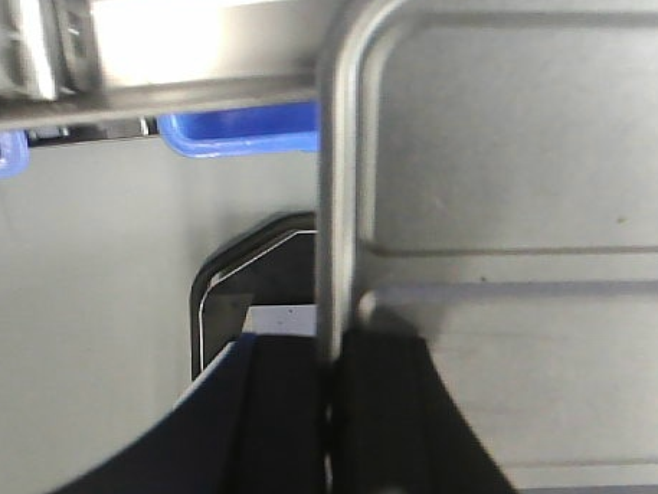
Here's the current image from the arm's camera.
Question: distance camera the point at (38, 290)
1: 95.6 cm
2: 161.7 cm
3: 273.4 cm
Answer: 1: 95.6 cm

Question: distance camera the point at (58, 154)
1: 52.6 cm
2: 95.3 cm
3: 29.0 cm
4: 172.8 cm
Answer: 2: 95.3 cm

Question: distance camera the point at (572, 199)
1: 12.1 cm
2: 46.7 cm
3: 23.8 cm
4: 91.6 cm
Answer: 1: 12.1 cm

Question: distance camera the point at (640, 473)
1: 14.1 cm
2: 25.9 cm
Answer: 1: 14.1 cm

